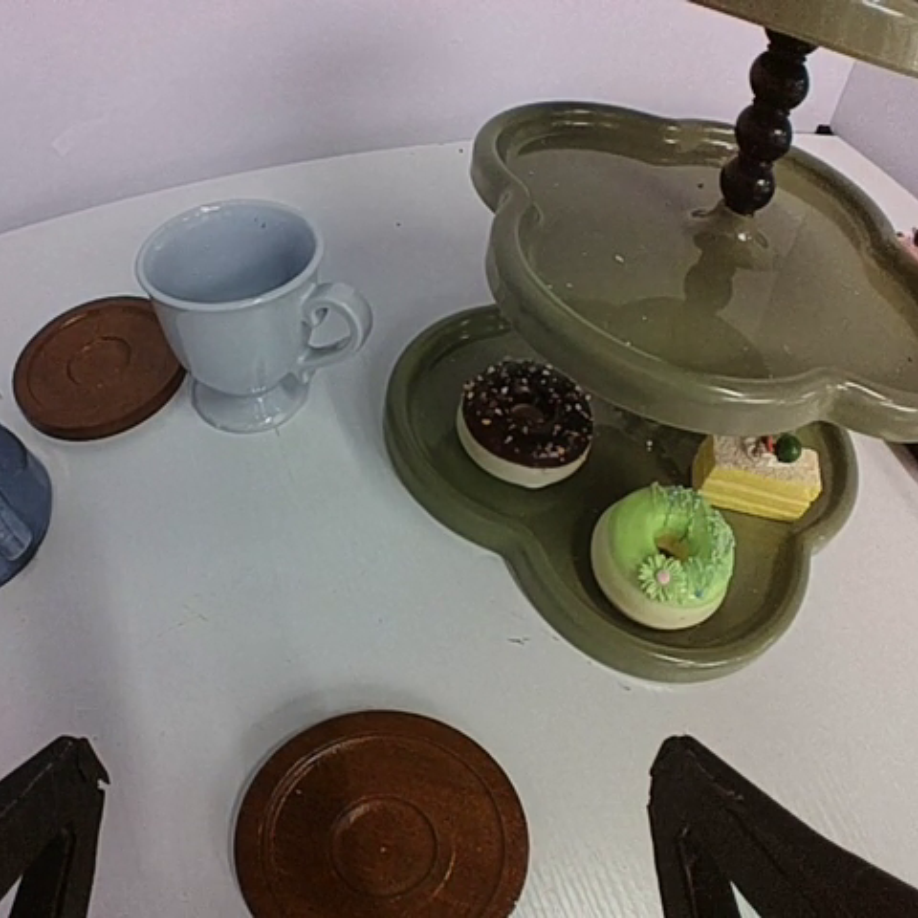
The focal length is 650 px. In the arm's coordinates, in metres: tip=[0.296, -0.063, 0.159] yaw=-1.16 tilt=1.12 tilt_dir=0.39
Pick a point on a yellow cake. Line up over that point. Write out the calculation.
Yellow cake: pixel (739, 477)
Going straight down, the gripper lands at: (362, 845)
Offset right in the image ~ 0.185 m
Offset up in the image ~ 0.154 m
Image right, in the arm's axes = (cos(yaw), sin(yaw)) = (cos(-1.16), sin(-1.16)) = (0.399, -0.917)
Image up, in the arm's axes = (-sin(yaw), cos(yaw)) = (0.917, 0.399)
Move = offset right * image right + offset up * image up = 0.185 * (0.399, -0.917) + 0.154 * (0.917, 0.399) = (0.215, -0.108) m
Target = tip + move = (0.296, -0.063) + (0.215, -0.108) = (0.511, -0.171) m
Distance to move = sqrt(0.215**2 + (-0.108)**2) = 0.241 m
Lined up to begin with (within 0.02 m)? 0.241 >= 0.02, so no
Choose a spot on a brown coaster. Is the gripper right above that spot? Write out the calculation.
Brown coaster: pixel (379, 813)
Going straight down, the gripper lands at: (362, 845)
Offset right in the image ~ 0.007 m
Offset up in the image ~ 0.013 m
Image right, in the arm's axes = (cos(yaw), sin(yaw)) = (cos(-1.16), sin(-1.16)) = (0.399, -0.917)
Image up, in the arm's axes = (-sin(yaw), cos(yaw)) = (0.917, 0.399)
Move = offset right * image right + offset up * image up = 0.007 * (0.399, -0.917) + 0.013 * (0.917, 0.399) = (0.015, -0.001) m
Target = tip + move = (0.296, -0.063) + (0.015, -0.001) = (0.311, -0.064) m
Distance to move = sqrt(0.015**2 + (-0.001)**2) = 0.015 m
Lined up (within 0.02 m)? 0.015 < 0.02, so yes
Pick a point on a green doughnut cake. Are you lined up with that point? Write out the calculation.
Green doughnut cake: pixel (662, 544)
Going straight down, the gripper lands at: (362, 845)
Offset right in the image ~ 0.135 m
Offset up in the image ~ 0.121 m
Image right, in the arm's axes = (cos(yaw), sin(yaw)) = (cos(-1.16), sin(-1.16)) = (0.399, -0.917)
Image up, in the arm's axes = (-sin(yaw), cos(yaw)) = (0.917, 0.399)
Move = offset right * image right + offset up * image up = 0.135 * (0.399, -0.917) + 0.121 * (0.917, 0.399) = (0.165, -0.076) m
Target = tip + move = (0.296, -0.063) + (0.165, -0.076) = (0.461, -0.139) m
Distance to move = sqrt(0.165**2 + (-0.076)**2) = 0.182 m
Lined up (within 0.02 m)? 0.182 >= 0.02, so no
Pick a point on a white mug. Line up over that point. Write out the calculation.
White mug: pixel (226, 272)
Going straight down, the gripper lands at: (362, 845)
Offset right in the image ~ -0.073 m
Offset up in the image ~ 0.252 m
Image right, in the arm's axes = (cos(yaw), sin(yaw)) = (cos(-1.16), sin(-1.16)) = (0.399, -0.917)
Image up, in the arm's axes = (-sin(yaw), cos(yaw)) = (0.917, 0.399)
Move = offset right * image right + offset up * image up = -0.073 * (0.399, -0.917) + 0.252 * (0.917, 0.399) = (0.202, 0.167) m
Target = tip + move = (0.296, -0.063) + (0.202, 0.167) = (0.498, 0.104) m
Distance to move = sqrt(0.202**2 + 0.167**2) = 0.262 m
Lined up to begin with (within 0.02 m)? 0.262 >= 0.02, so no
